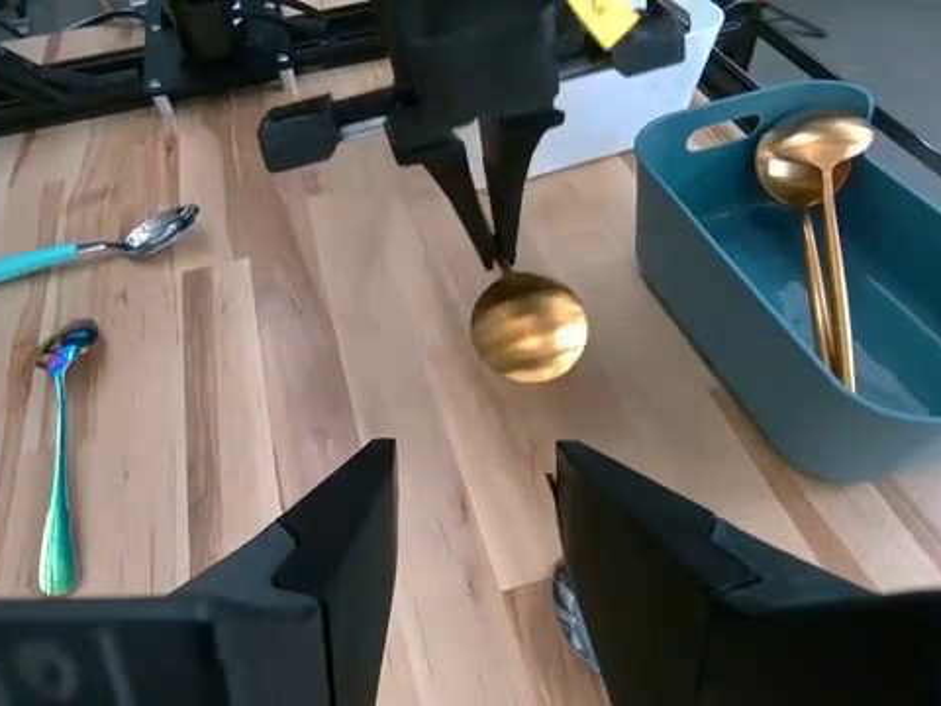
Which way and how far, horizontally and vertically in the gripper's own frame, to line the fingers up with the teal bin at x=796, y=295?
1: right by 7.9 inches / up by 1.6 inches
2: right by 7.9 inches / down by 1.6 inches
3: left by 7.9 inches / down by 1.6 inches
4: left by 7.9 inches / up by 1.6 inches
2
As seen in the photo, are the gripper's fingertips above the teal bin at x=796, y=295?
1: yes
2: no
2
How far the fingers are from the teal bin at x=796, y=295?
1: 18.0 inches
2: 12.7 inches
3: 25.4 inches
2
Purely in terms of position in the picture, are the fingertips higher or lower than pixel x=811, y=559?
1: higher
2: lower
1
